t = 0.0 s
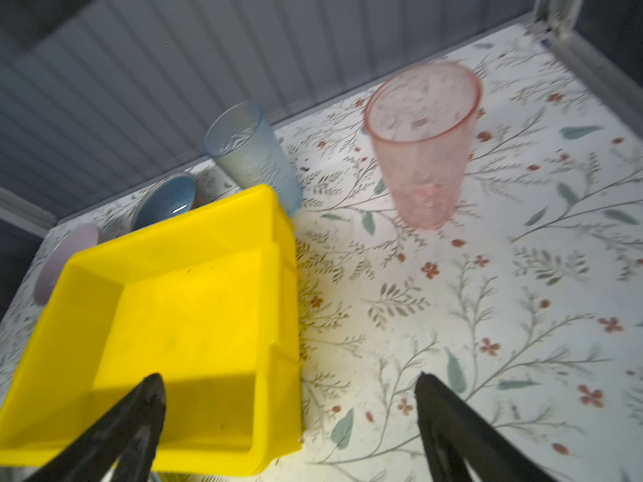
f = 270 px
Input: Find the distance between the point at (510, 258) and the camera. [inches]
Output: About 10.9 inches.
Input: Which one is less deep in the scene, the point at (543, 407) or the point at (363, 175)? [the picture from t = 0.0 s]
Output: Going with the point at (543, 407).
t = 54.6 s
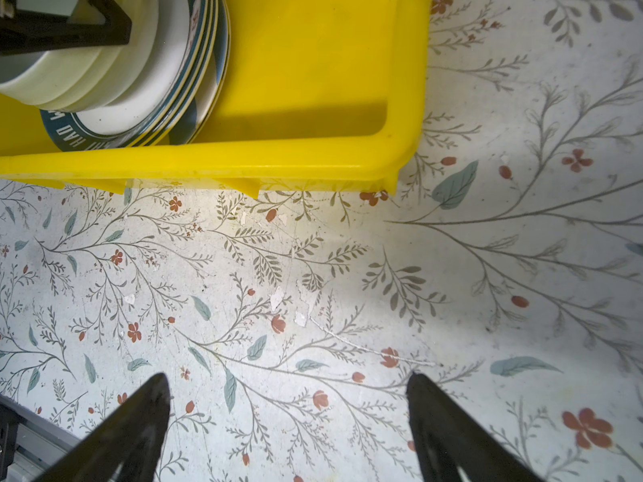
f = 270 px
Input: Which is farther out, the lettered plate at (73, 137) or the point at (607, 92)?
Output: I think the lettered plate at (73, 137).
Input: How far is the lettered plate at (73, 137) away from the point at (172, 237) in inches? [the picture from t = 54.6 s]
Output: I get 4.6 inches.
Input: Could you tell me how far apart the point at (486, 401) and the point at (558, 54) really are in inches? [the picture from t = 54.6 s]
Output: Roughly 7.6 inches.
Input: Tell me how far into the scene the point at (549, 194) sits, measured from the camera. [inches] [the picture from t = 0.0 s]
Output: Its depth is about 11.5 inches.
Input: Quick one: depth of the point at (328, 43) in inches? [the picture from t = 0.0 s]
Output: About 17.3 inches from the camera.
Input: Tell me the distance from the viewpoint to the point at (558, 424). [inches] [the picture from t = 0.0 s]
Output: Approximately 8.6 inches.
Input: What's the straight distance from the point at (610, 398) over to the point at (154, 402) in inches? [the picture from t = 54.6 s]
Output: Approximately 8.4 inches.
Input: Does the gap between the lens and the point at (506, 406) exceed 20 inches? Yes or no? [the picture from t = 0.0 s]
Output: No
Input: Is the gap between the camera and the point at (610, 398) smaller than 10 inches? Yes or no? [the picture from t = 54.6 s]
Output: Yes
